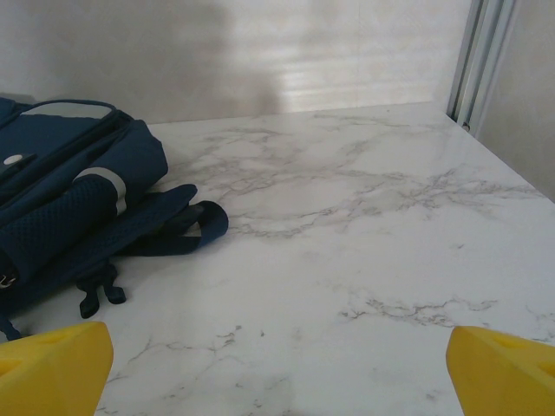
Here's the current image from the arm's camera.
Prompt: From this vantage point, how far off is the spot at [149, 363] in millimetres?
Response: 194 millimetres

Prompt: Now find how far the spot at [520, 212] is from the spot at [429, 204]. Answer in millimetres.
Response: 72 millimetres

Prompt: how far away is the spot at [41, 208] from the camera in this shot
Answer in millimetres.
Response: 215 millimetres

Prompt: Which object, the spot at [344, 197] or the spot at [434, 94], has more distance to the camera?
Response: the spot at [434, 94]

